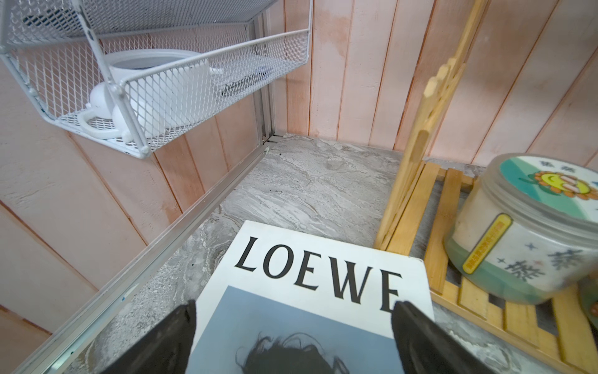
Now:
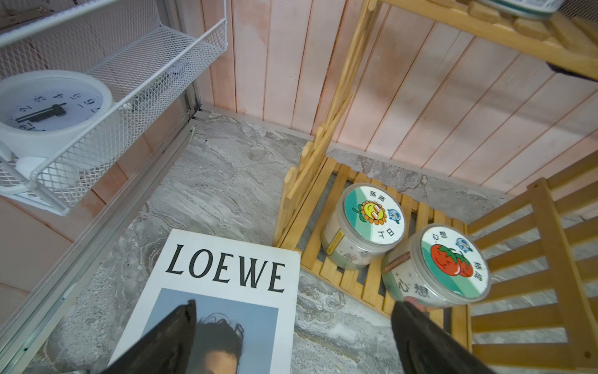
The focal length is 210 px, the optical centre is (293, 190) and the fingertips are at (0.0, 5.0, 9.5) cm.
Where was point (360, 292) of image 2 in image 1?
[554, 348]
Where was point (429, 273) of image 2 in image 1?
out of view
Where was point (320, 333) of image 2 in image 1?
out of view
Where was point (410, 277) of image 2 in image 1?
out of view
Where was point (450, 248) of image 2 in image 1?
out of view
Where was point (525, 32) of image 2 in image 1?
out of view
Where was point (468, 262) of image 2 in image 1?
out of view
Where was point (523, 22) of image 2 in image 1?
out of view
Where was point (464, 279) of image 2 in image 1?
out of view
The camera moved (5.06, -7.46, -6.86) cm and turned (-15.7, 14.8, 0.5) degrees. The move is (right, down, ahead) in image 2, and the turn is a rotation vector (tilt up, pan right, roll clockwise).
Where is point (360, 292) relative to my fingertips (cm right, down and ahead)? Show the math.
In image 1: (554, 348)
Lens distortion: small
Corrected for the turn = (554, 348) rotated by (15.7, -14.8, -0.5) degrees = (428, 249)
Shift in x = 428 - 360 = 68 px
Pixels from centre = 428 - 293 = 135 px
Depth = (focal length · move right - pixels from centre · move ahead) / shift = (210 · 5.06 - 135 · (-6.86)) / 68 = (1062.6 - (-926.1)) / 68 = 1988.7 / 68 = 29.2 cm
Right of the camera ≈ 9.3 cm
Down from the camera ≈ 13.3 cm
Offset = (right, down, depth) - fingertips = (9.3, 13.3, 29.2) - (0.0, 5.0, 9.5) = (9.3, 8.3, 19.7) cm
Is that point where the fingertips would close? no
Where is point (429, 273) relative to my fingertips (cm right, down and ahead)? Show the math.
In image 1: out of view, so can't triangulate
Estimated depth ≈ 22.0 cm
Right of the camera ≈ 14.2 cm
Down from the camera ≈ 8.1 cm
Offset = (right, down, depth) - fingertips = (14.2, 8.1, 22.0) - (0.0, 5.0, 9.5) = (14.2, 3.1, 12.5) cm
Is that point where the fingertips would close? no
